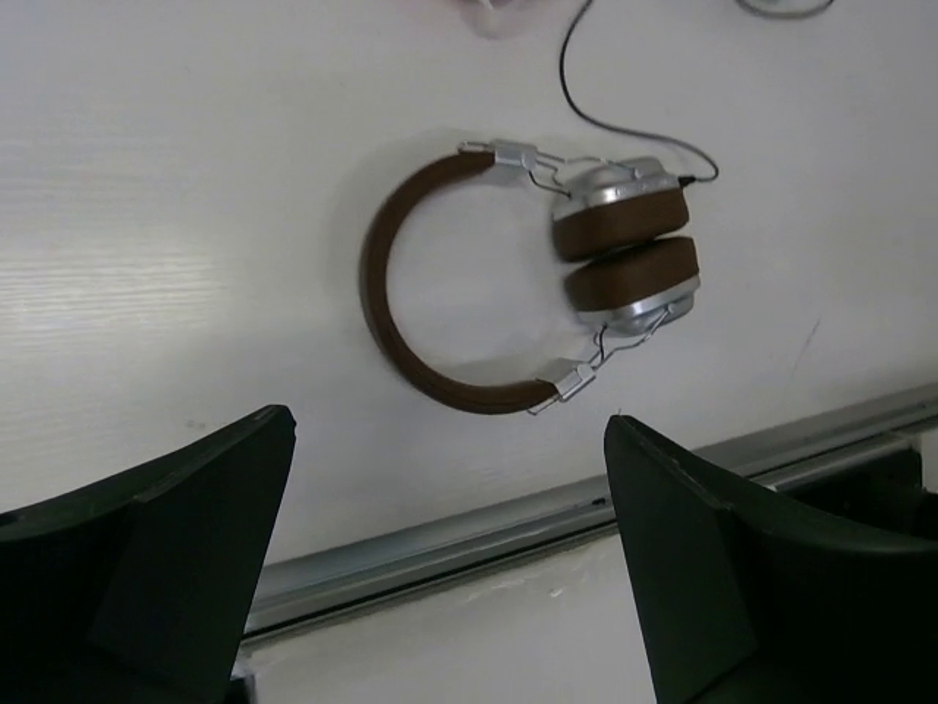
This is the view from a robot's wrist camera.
in this photo, which way does the headphones have to slide to end up at the brown headband: right or left?
Answer:
Left.
If you start at the headphones and move toward the brown headband in the picture, do you go down or up?
Answer:
Down.
Does 0.2m of forward motion undershoot the brown headband, in terms of where the gripper's fingertips end up?
Answer:
Nope.
